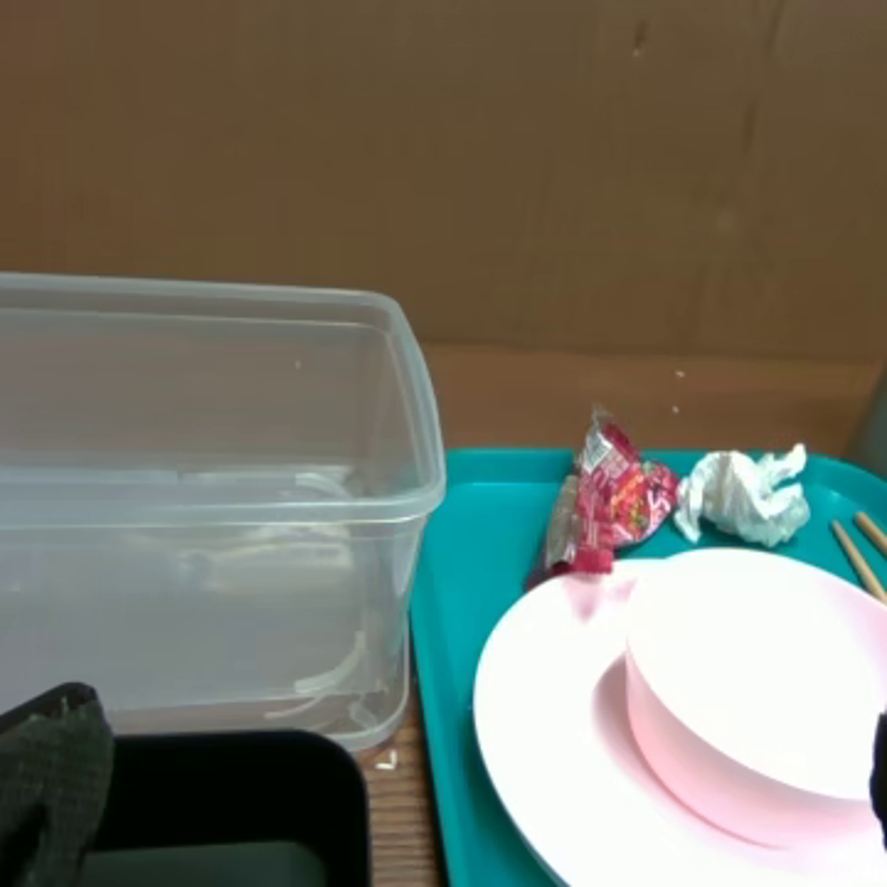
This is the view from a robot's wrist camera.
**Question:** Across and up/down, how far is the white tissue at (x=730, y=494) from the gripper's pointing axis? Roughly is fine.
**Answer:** The gripper should go 0.12 m to the right and 0.13 m down.

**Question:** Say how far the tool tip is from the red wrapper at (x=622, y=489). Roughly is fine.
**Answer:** My estimate: 0.34 m.

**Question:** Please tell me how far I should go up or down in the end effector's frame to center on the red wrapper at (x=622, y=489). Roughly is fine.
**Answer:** The TCP, moving up or down in the gripper's frame to center on the red wrapper at (x=622, y=489), needs to go 0.14 m down.

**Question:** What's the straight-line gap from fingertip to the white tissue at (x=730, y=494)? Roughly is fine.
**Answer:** 0.34 m.

